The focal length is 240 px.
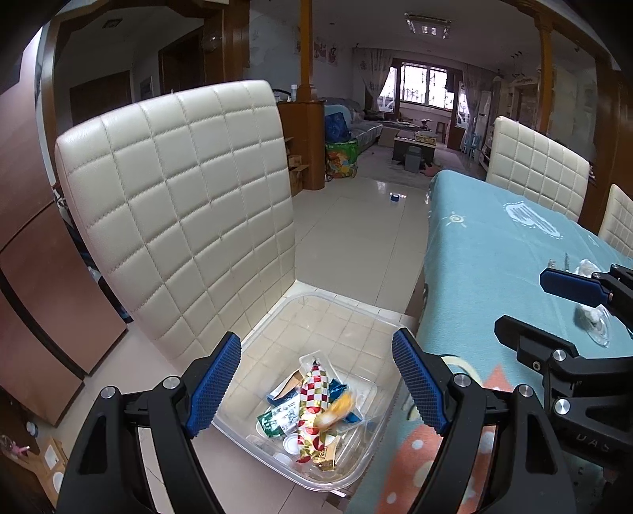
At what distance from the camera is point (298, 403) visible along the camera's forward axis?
1.184 ft

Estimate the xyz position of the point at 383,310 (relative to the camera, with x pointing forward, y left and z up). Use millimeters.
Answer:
(589, -167, -106)

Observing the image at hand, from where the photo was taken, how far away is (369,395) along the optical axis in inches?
15.97

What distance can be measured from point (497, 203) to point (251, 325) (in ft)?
1.986

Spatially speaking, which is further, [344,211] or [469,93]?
[469,93]

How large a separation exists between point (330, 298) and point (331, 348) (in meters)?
0.162

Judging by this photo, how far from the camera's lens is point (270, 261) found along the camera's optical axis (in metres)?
0.522

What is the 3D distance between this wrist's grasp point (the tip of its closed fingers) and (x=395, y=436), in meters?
0.103

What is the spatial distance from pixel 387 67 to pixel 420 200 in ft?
14.068

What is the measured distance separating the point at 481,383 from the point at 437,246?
0.205 metres

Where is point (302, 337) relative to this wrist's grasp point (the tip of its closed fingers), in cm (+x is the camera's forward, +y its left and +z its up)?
(39.7, 3.2, -11.9)

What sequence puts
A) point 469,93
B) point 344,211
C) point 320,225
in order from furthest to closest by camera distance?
point 469,93 → point 344,211 → point 320,225

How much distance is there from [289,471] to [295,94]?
237.3cm

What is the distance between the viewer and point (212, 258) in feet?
1.223

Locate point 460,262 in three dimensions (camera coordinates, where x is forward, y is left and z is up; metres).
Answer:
(0.245, -0.165, 0.007)

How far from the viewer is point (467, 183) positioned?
0.459m

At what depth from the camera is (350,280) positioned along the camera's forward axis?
1.336m

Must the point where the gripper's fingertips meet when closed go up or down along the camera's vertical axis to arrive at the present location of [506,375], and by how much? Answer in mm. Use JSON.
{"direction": "down", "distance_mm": 50}

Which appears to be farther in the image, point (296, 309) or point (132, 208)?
point (296, 309)

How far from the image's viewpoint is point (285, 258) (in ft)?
1.865

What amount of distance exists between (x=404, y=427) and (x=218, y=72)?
8.938 feet

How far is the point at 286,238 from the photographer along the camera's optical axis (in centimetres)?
53.9

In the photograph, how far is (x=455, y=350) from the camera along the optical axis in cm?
16.2

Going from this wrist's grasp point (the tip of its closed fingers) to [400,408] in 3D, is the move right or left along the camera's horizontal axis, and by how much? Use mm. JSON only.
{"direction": "right", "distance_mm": 67}

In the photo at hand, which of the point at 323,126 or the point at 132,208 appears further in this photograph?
the point at 323,126

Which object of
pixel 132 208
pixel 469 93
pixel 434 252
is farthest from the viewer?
pixel 469 93

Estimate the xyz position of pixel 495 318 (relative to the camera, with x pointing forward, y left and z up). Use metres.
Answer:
(0.180, -0.168, -0.047)
